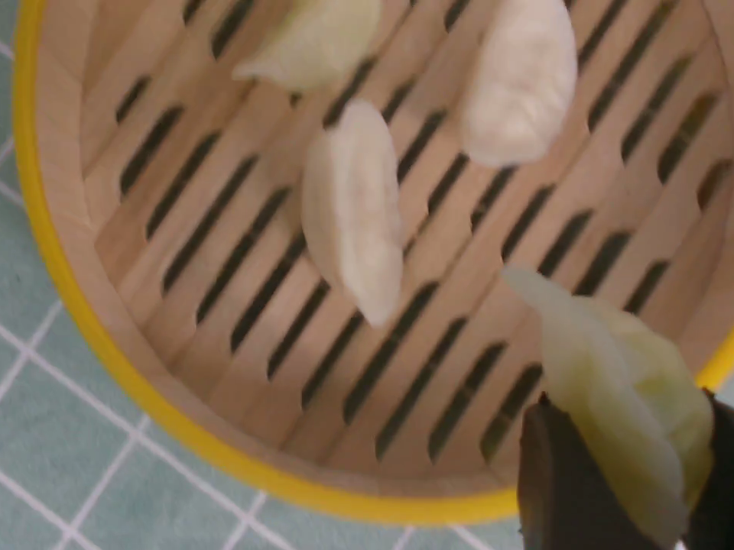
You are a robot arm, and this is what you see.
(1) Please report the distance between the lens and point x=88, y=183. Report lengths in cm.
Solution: I'd estimate 22.0 cm.
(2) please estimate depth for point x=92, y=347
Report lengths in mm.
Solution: The depth is 184 mm.
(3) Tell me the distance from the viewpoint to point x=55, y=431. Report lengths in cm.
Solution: Somewhere near 24.5 cm.
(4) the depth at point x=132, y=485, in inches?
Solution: 9.6 in or so.
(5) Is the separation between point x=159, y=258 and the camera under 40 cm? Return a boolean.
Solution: True
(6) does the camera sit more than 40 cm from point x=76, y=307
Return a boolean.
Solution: False
